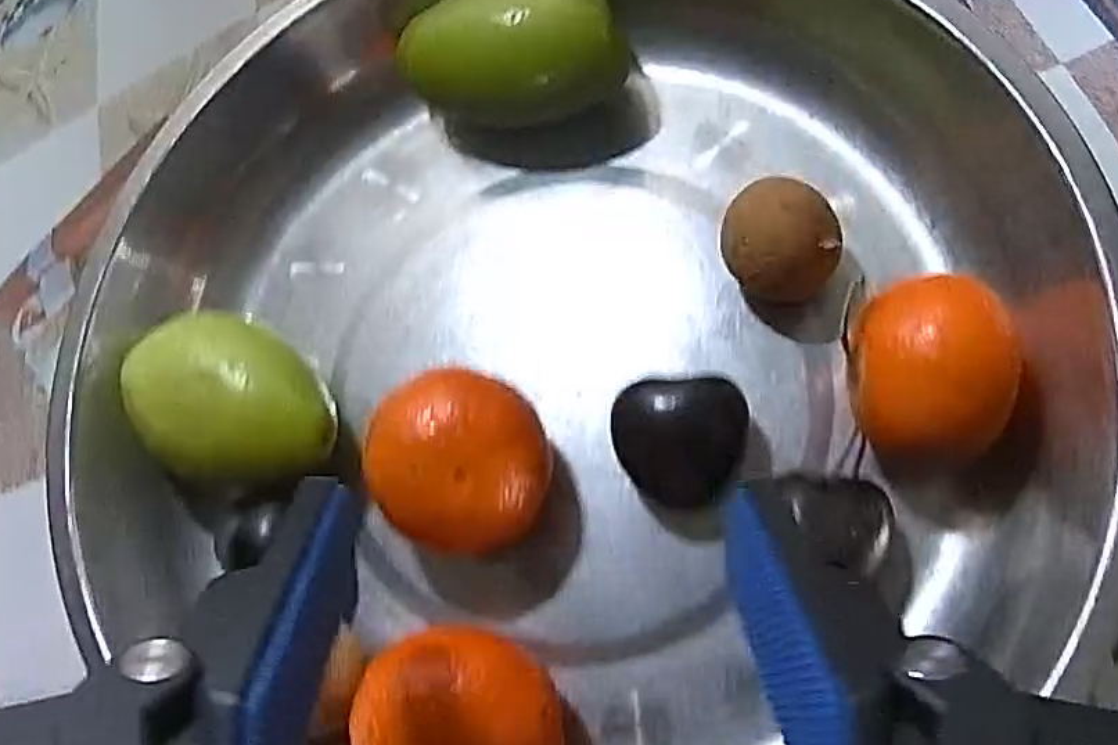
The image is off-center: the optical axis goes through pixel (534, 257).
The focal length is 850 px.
Q1. in camera coordinates (x right, y down, z forward), what is the position of the small brown kiwi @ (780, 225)? use centimeters.
A1. (4.8, -1.1, 16.1)

